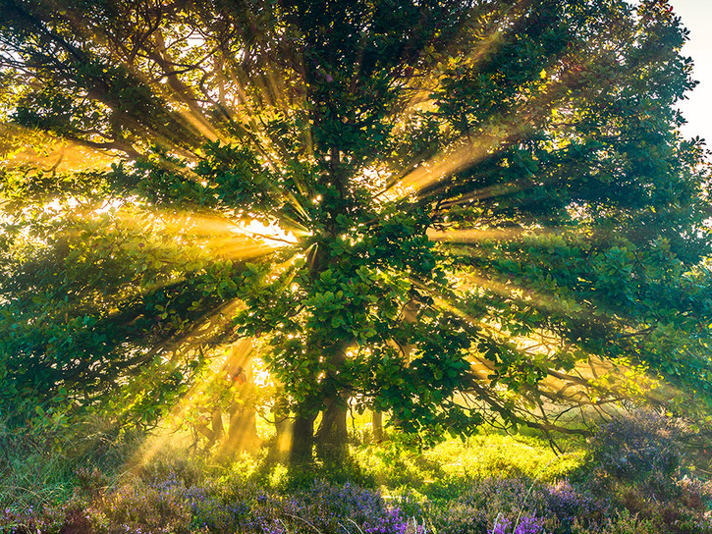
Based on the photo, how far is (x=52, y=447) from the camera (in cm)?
1005

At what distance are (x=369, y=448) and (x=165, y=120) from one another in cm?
592

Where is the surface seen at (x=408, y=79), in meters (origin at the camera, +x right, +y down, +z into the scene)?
(0.89, -2.78, 10.75)

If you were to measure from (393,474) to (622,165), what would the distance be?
18.9 feet

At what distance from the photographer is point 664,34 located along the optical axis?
1205cm

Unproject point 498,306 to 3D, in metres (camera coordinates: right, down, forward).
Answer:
(1.90, 0.52, 8.98)

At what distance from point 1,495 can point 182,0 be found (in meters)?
6.86

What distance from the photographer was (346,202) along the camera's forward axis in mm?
9262

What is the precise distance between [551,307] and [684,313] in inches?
73.8

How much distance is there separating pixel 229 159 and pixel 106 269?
2300 mm

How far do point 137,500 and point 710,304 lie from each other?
23.3 ft

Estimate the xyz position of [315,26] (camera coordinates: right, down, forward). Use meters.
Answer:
(-0.41, -3.31, 10.30)

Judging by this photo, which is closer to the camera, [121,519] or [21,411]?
[121,519]

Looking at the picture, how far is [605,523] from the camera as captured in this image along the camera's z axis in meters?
5.86

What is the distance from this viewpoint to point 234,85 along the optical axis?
39.5ft

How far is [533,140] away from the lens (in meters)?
10.5

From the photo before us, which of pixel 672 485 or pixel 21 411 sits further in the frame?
pixel 21 411

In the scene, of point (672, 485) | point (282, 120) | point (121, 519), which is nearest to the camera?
point (121, 519)

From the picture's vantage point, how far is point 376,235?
8.40m

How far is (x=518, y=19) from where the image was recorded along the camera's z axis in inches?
400

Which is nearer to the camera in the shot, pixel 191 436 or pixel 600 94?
pixel 600 94

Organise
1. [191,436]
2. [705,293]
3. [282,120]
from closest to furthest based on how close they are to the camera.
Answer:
[705,293]
[282,120]
[191,436]

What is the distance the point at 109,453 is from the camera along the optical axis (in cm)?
1112
